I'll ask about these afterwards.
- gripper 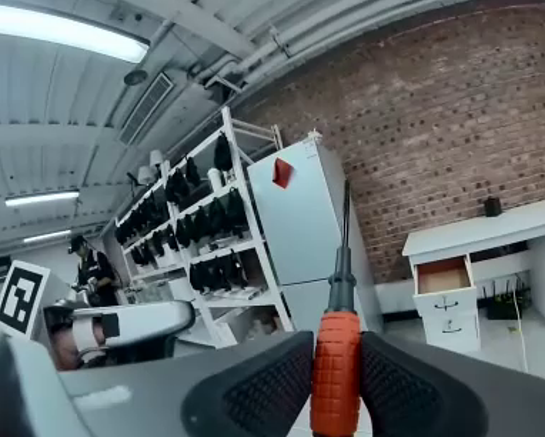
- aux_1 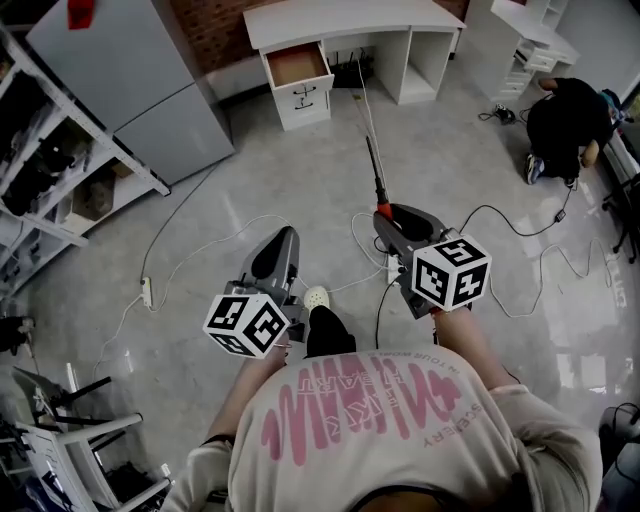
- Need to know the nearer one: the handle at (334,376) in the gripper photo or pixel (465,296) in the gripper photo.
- The handle at (334,376) in the gripper photo.
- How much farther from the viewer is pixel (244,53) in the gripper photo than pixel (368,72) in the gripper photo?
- Just about 0.33m.
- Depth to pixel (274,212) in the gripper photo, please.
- 1.43m from the camera.
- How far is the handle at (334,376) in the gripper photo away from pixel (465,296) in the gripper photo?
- They're about 1.06m apart.
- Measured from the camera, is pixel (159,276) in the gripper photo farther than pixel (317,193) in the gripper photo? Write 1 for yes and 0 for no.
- 1
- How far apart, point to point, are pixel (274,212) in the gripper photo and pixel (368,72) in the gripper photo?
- About 1.41m apart.
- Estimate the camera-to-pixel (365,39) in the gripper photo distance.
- About 1.47m from the camera.
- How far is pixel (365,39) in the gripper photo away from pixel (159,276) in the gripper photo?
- Around 3.42m.
